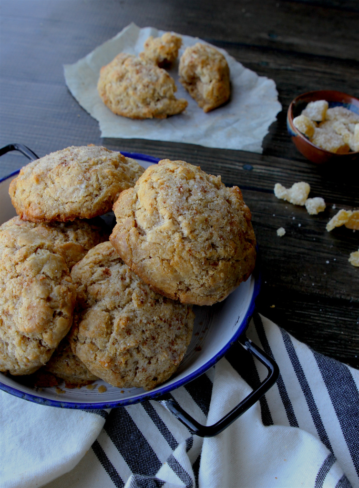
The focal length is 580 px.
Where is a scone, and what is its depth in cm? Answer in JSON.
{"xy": [126, 324], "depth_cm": 31.0}
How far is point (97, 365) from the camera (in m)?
0.309
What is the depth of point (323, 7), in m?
0.582
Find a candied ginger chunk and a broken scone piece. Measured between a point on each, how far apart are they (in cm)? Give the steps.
Candied ginger chunk: pixel (330, 141), depth ≈ 44.2 cm
Broken scone piece: pixel (138, 88), depth ≈ 46.9 cm
Offset in the image plane ≈ 15.5 cm
Depth offset = 46.9 - 44.2 = 2.7 cm
Straight-line distance = √(offset in the image plane² + depth offset²) = √(15.5² + 2.7²) = 15.7 cm
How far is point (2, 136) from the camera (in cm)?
46.5
